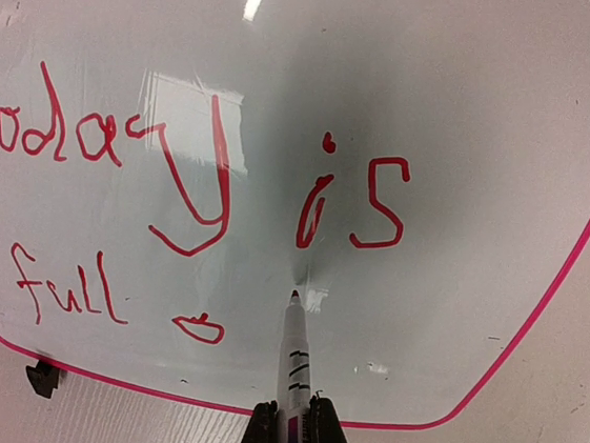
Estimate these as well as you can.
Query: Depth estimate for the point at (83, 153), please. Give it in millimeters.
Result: 133 millimeters
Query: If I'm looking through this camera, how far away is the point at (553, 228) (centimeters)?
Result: 14.5 centimeters
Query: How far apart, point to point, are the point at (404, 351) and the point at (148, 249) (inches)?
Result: 5.6 inches
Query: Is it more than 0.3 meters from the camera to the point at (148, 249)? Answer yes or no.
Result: no
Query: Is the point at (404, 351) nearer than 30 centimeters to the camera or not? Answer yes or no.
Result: yes
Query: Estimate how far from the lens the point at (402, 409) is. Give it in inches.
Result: 8.4 inches
